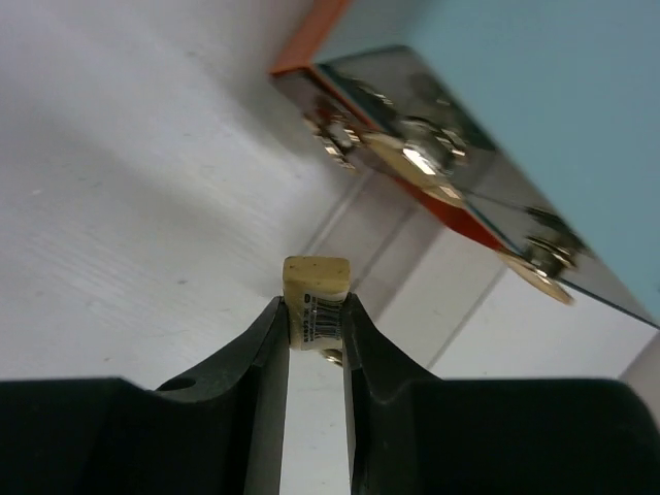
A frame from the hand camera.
Tell me the distance from the camera to the spot at pixel 449,261.
approximately 11.8 in

Depth reading at the spot at pixel 293,143?
approximately 9.1 in

distance from camera to the spot at pixel 239,190?
approximately 9.0 in

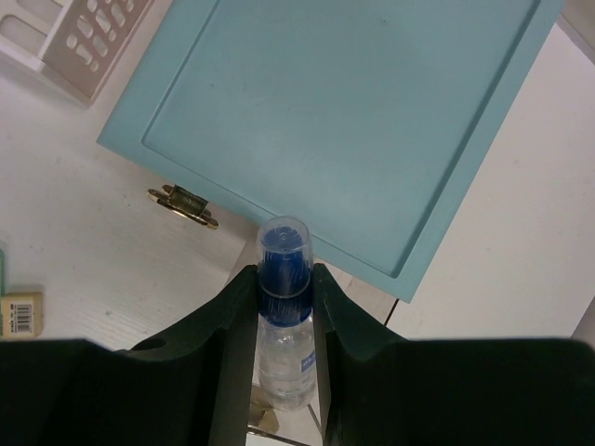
Tell me the distance from the camera to the spot at pixel 120,271.
approximately 11.4 in

Depth reading at the spot at pixel 498,176?
approximately 14.4 in

distance from camera to the spot at pixel 285,272?
approximately 5.1 in

